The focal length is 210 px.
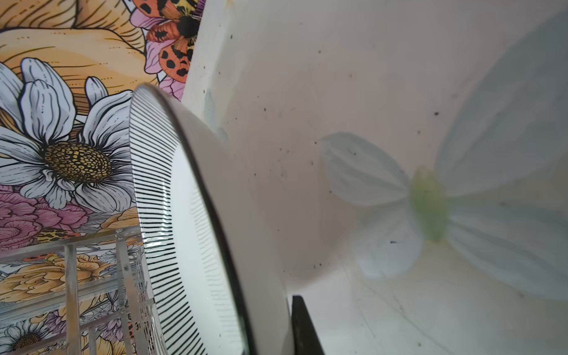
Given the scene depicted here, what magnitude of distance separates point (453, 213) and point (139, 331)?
1.326ft

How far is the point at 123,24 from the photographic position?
24.6 cm

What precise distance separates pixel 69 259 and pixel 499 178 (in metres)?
0.49

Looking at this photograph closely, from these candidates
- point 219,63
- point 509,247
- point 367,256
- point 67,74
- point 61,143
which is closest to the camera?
point 509,247

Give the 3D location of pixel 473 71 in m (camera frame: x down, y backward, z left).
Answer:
(-0.038, -0.084, -0.074)

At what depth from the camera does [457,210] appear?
89mm

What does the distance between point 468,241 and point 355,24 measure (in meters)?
0.11

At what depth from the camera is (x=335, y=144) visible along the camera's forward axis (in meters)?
0.13

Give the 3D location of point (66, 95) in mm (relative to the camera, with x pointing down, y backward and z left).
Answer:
(-98, -271, 279)

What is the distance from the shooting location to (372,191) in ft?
0.38

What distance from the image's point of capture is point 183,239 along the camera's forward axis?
7.19 inches

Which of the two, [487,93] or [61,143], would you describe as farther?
[61,143]

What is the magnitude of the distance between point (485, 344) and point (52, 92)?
441mm

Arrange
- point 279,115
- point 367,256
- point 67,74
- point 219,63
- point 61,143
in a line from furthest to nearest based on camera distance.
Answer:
point 61,143
point 67,74
point 219,63
point 279,115
point 367,256

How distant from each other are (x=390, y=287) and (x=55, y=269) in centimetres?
84.5

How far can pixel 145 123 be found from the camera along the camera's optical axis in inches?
5.19

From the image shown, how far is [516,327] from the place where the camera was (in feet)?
0.25

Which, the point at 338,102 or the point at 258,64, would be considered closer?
the point at 338,102

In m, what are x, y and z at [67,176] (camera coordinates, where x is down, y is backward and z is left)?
(-0.002, -0.356, 0.373)

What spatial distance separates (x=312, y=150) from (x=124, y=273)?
0.39m

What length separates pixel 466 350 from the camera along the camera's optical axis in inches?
3.41

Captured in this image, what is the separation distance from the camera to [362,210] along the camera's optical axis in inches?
4.68
